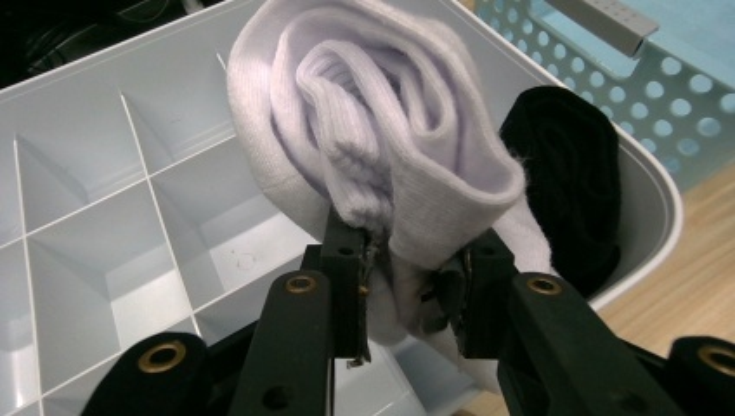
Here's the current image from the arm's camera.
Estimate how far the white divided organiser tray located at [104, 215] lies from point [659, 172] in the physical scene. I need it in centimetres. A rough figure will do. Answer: 25 centimetres
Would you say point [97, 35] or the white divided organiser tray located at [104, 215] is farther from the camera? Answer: point [97, 35]
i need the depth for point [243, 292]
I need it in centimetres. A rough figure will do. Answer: 16 centimetres
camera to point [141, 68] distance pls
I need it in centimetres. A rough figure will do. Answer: 22 centimetres
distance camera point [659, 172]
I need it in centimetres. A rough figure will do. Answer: 14 centimetres
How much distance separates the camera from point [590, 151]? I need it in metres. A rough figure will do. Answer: 0.15 metres
